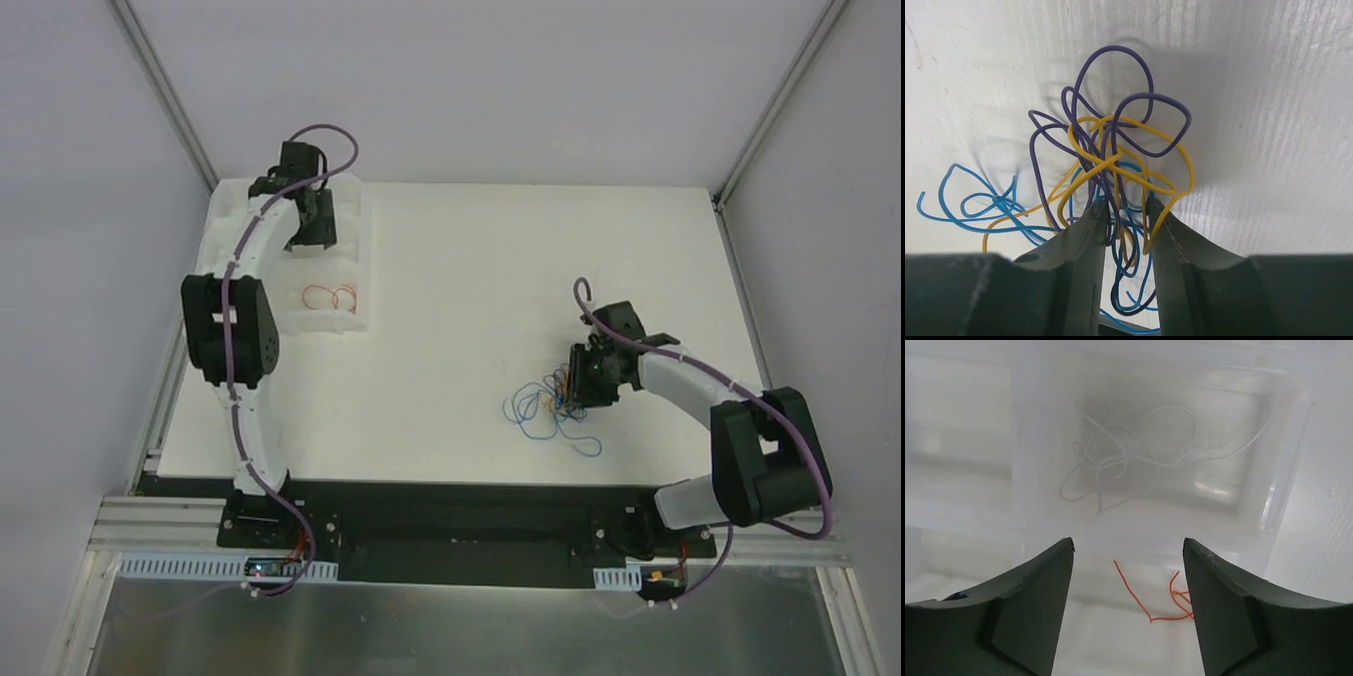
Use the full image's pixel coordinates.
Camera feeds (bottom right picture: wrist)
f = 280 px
From the lens, the tray at (1270, 504) is about 22.8 centimeters away.
The actual distance between the tray at (1270, 504) and the point at (1330, 581) is close to 9.4 centimeters.
The estimated depth of the point at (1155, 364) from the camera is 20.5 centimeters.
In this image, the depth of the point at (1192, 367) is roughly 20.2 centimeters.
